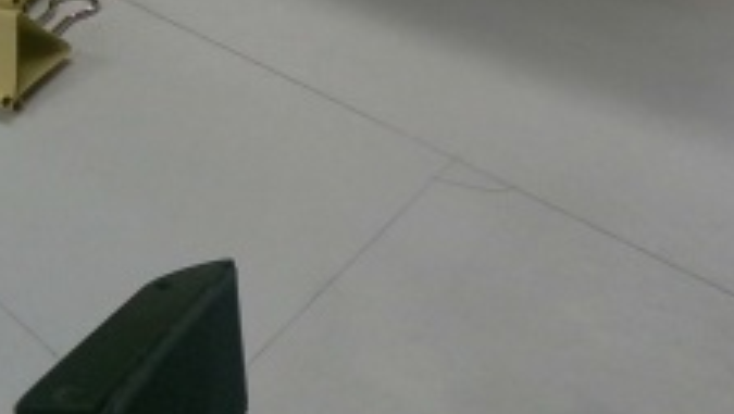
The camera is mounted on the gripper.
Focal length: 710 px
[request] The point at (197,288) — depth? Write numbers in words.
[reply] Eighty-nine millimetres
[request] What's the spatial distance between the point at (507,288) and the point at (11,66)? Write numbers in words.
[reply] One hundred fifty-two millimetres
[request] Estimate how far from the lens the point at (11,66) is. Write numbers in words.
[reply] Two hundred ten millimetres
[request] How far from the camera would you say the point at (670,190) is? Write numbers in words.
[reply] One hundred fifty-seven millimetres
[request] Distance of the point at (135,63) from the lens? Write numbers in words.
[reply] Two hundred twenty-one millimetres
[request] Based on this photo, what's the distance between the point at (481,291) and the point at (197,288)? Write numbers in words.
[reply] Seventy-four millimetres
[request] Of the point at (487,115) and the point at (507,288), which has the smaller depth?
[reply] The point at (507,288)
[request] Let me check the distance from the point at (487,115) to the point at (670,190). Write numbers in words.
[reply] Fifty millimetres
